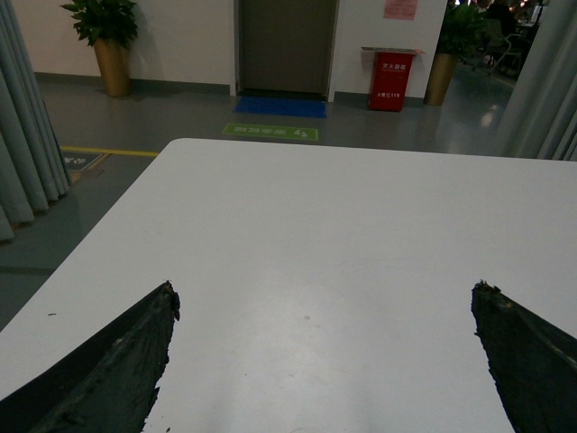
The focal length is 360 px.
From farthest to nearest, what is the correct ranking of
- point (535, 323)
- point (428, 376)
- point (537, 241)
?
point (537, 241), point (428, 376), point (535, 323)

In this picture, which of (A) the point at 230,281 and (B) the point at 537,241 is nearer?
(A) the point at 230,281

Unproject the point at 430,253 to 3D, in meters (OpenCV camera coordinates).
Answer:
(0.165, 0.037, 0.419)

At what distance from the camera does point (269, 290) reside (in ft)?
1.15

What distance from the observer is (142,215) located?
467mm

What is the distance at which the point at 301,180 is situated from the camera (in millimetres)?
580

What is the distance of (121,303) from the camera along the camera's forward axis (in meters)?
0.33

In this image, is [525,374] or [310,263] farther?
[310,263]

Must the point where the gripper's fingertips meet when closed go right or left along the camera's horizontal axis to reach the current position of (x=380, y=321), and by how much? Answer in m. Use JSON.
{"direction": "right", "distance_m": 0.073}

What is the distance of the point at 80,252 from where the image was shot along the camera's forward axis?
0.39 metres

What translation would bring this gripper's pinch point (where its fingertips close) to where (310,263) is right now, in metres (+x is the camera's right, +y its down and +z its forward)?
(0.015, 0.024, 0.289)

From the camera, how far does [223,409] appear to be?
0.794 feet

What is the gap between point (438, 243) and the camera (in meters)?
0.44

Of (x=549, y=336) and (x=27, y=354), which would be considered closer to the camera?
(x=549, y=336)

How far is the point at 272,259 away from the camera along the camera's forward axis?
396mm

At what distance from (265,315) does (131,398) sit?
0.25 m

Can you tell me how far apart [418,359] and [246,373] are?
137 mm

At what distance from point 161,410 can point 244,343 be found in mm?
78

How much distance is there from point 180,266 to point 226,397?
0.542 feet

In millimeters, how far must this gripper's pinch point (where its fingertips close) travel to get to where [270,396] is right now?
183

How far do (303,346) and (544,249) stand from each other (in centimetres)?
34.6

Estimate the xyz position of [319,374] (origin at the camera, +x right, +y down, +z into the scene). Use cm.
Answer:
(2.3, 11.5, 27.0)

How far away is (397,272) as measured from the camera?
0.38m

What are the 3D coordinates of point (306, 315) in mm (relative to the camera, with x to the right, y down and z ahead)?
(16, 84, 324)

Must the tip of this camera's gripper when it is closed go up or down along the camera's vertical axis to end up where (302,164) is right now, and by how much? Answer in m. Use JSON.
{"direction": "up", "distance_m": 0.122}

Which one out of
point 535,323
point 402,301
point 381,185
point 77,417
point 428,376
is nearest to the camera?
point 77,417

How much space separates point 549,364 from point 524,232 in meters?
0.48
